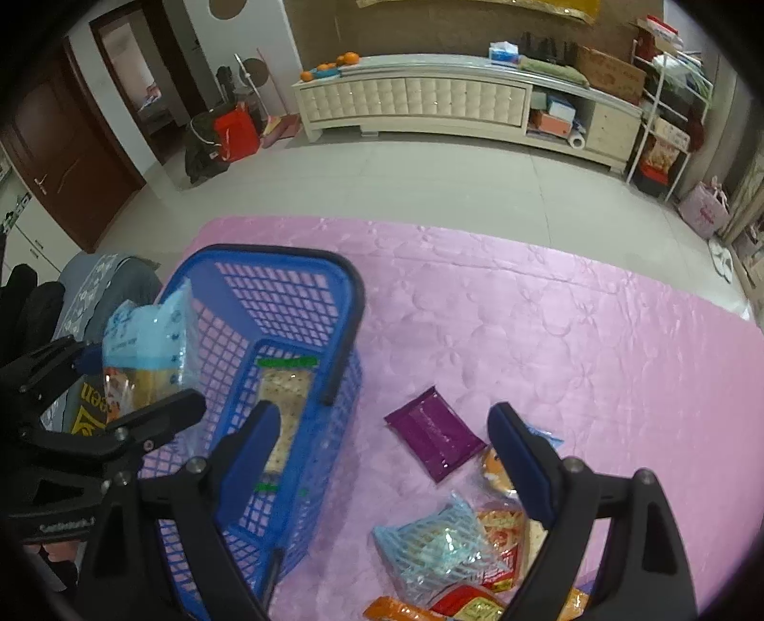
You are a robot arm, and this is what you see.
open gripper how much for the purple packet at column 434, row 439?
4.9 centimeters

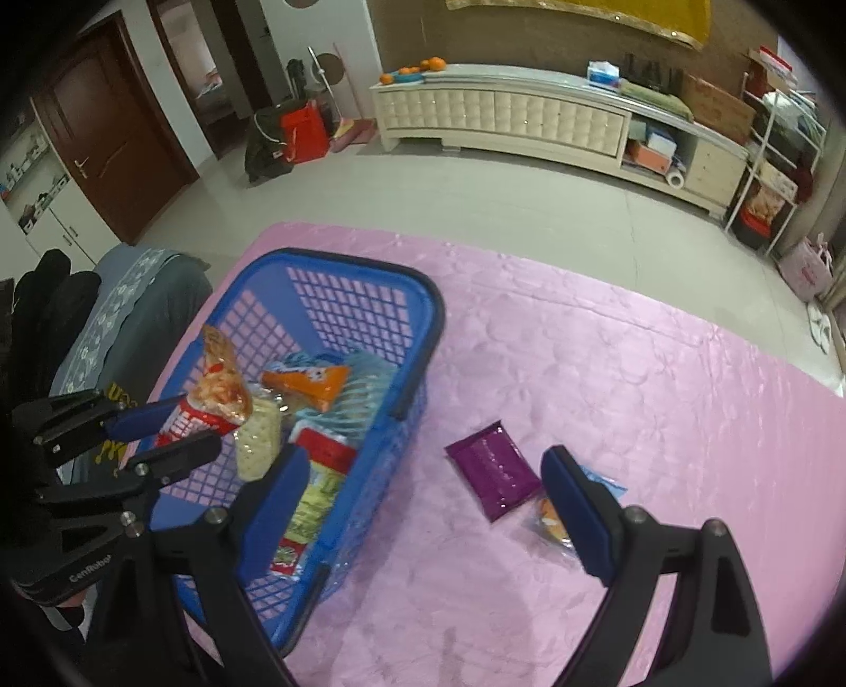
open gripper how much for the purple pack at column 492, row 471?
4.9 centimeters

